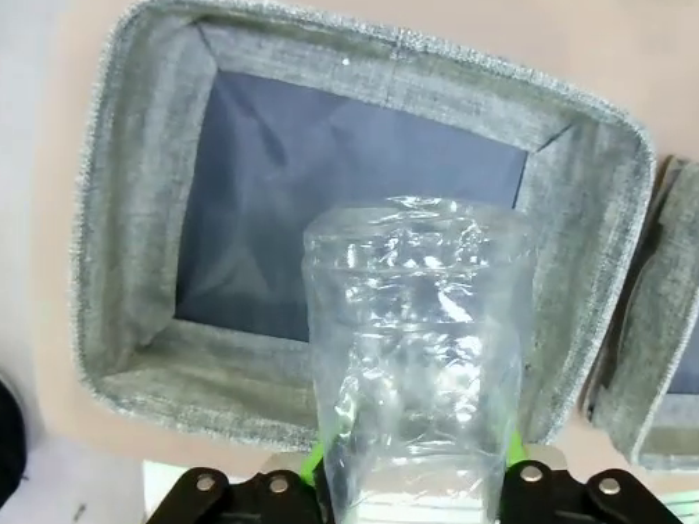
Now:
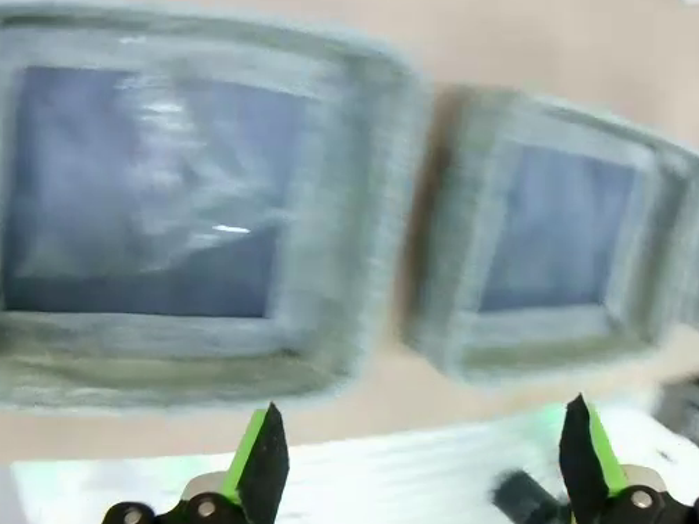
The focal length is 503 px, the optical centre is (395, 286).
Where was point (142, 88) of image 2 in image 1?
[353, 114]
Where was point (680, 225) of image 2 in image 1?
out of view
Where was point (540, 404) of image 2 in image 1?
[687, 489]
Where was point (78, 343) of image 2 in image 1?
[249, 365]
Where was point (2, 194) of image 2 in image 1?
[189, 201]
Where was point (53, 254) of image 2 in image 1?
[238, 272]
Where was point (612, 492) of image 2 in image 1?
on the gripper
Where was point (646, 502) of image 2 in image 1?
on the gripper
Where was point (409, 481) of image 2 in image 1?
out of view
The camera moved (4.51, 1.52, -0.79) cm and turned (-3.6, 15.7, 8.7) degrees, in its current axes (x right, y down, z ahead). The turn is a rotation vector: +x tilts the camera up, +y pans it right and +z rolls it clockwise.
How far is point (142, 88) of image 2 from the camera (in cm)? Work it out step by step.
Match in image 1: (353, 114)
Lens distortion: too large to triangulate
Depth by eye ≈ 27.2 cm
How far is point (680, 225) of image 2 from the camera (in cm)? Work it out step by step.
Match in image 1: out of view, so can't triangulate
Depth by eye ≈ 45.9 cm
